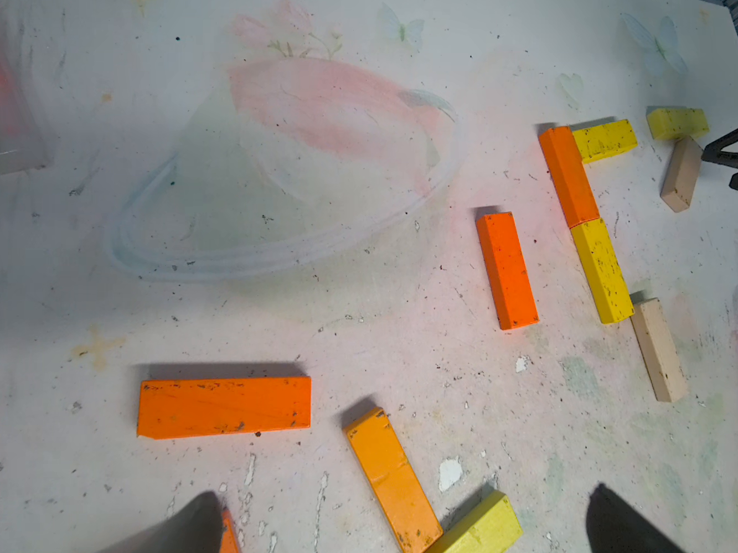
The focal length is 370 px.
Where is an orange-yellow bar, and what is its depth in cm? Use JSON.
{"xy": [393, 481], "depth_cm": 23.8}
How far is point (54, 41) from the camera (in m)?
0.222
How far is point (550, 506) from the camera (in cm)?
29.2
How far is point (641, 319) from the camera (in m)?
0.352
